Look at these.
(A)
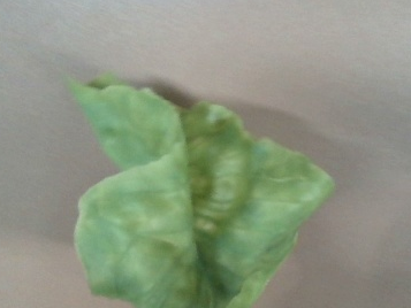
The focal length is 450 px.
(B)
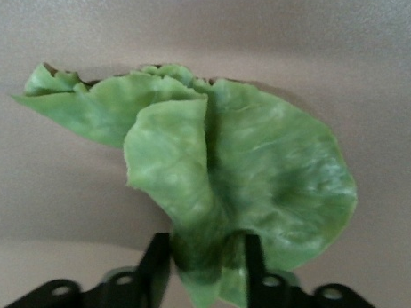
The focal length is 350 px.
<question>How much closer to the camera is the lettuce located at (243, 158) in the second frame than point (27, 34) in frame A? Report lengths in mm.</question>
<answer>73</answer>
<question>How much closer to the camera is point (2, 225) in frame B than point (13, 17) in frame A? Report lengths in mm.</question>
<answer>37</answer>
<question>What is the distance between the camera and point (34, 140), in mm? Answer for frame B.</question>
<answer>152</answer>
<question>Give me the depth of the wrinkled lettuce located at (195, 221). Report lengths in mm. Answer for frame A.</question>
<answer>142</answer>
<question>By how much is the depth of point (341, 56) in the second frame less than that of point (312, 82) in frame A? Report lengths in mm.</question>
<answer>72</answer>
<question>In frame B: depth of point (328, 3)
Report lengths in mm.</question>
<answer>121</answer>
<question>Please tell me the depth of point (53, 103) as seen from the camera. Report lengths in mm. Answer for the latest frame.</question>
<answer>135</answer>
